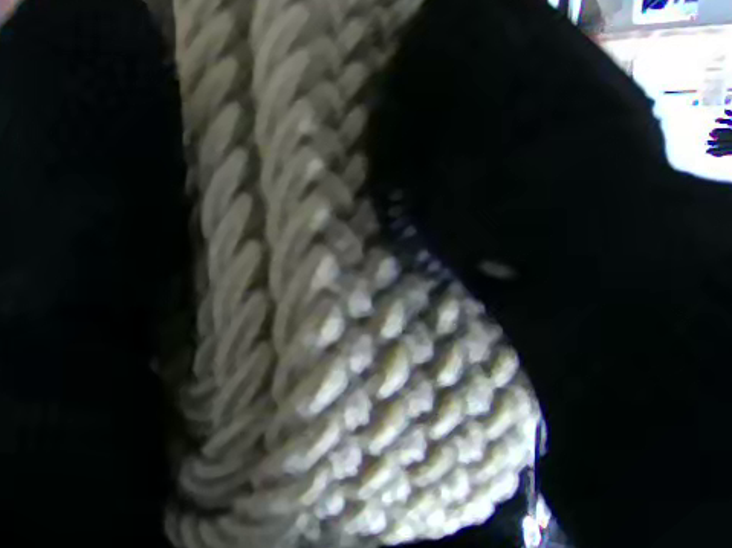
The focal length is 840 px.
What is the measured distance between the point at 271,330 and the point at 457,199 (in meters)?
0.024

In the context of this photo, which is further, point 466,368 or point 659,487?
point 466,368

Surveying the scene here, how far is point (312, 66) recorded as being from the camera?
0.297 feet

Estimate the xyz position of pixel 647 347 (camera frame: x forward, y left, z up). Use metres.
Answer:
(0.068, -0.020, -0.006)

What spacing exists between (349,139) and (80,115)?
0.095ft

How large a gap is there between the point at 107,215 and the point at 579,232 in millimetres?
42

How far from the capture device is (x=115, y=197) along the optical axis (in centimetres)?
7.9

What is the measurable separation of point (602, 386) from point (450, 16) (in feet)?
0.136

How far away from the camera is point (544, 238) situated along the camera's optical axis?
7.6cm

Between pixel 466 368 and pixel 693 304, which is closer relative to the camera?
pixel 693 304

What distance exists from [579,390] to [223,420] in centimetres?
3.8

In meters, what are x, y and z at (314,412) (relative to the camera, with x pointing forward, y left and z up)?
(0.090, 0.006, -0.015)

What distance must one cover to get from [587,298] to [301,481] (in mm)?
36

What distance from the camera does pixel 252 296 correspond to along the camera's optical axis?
0.296 ft

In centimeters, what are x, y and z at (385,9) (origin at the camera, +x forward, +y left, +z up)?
(9.5, -0.1, 2.8)

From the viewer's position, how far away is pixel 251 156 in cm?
9.3

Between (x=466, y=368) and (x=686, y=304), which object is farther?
(x=466, y=368)

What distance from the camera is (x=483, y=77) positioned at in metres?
0.084

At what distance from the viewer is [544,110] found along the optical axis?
81 millimetres

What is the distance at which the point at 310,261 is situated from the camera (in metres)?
0.089

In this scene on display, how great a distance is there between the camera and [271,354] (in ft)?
0.298
